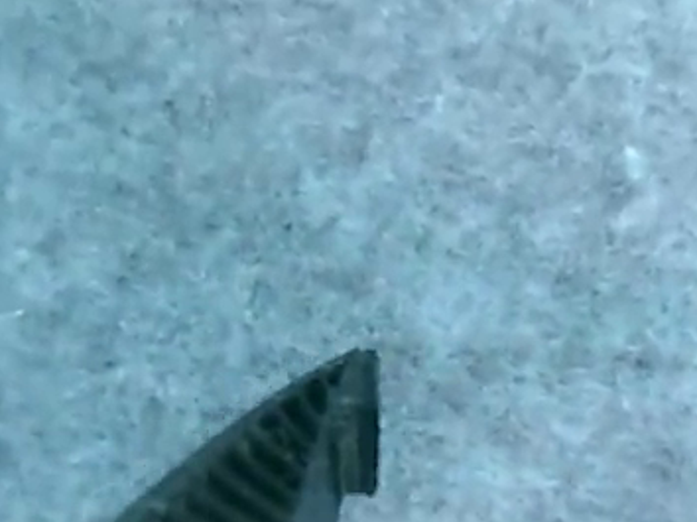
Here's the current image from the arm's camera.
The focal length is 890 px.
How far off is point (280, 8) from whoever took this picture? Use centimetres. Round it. 13 centimetres
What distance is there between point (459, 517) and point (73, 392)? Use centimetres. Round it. 6 centimetres
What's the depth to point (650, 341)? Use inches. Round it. 5 inches
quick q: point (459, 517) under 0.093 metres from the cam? no
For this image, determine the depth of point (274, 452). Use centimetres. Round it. 11 centimetres
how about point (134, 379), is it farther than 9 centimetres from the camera yes
